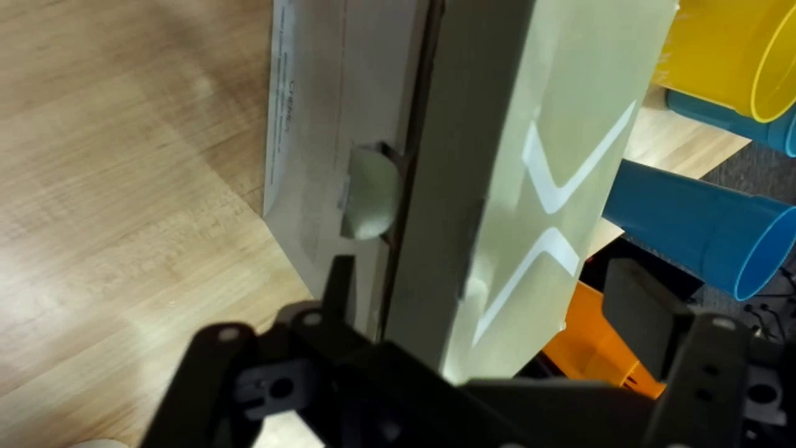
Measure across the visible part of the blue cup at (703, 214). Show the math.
Actual size ≈ 7.8 cm
Opposite edges: (686, 269), (713, 184)
Size in pixels = √((713 − 686)² + (269 − 184)²) = 89 px
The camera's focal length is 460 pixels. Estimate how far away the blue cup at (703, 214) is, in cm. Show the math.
Distance = focal length × actual size / size in pixels = 460 × 7.8 / 89 = 40.3 cm
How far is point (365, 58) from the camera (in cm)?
16.0
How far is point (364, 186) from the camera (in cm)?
14.3
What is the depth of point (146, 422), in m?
0.320
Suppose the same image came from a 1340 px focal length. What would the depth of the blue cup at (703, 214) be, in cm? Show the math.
Distance = focal length × actual size / size in pixels = 1340 × 7.8 / 89 = 117.4 cm
